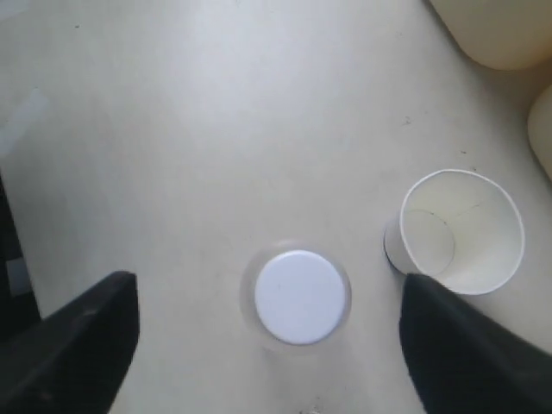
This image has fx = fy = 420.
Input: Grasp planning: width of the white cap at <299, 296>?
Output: Roughly 3.8 cm
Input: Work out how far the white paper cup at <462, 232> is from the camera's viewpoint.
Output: Roughly 32.0 cm
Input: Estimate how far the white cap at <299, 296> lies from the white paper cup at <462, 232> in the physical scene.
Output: Roughly 19.2 cm
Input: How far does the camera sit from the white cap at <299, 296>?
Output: Roughly 17.9 cm
